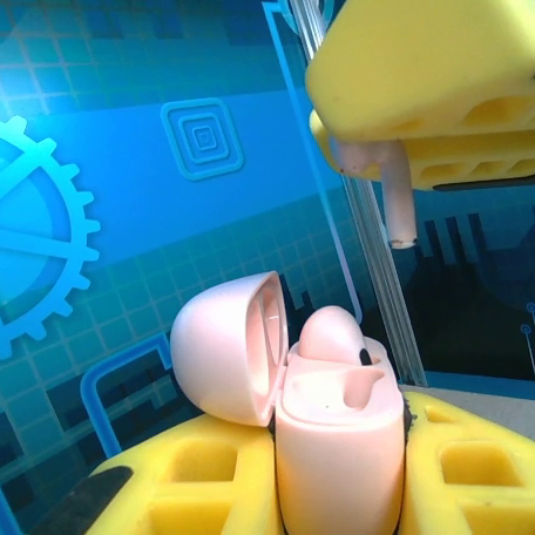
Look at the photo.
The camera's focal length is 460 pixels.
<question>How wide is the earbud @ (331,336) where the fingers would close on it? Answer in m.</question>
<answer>Side to side, the width of the earbud @ (331,336) is about 0.012 metres.</answer>
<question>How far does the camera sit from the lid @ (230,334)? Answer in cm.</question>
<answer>From where the picture was taken, the lid @ (230,334) is about 7.2 centimetres away.</answer>
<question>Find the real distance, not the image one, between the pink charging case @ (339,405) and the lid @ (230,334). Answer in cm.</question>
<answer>The distance of the pink charging case @ (339,405) from the lid @ (230,334) is about 2.0 centimetres.</answer>
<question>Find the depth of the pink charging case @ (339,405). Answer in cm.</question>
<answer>The pink charging case @ (339,405) lies at roughly 7.1 centimetres from the camera.</answer>
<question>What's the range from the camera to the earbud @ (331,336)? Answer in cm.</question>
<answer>The earbud @ (331,336) has a depth from the camera of 8.5 centimetres.</answer>
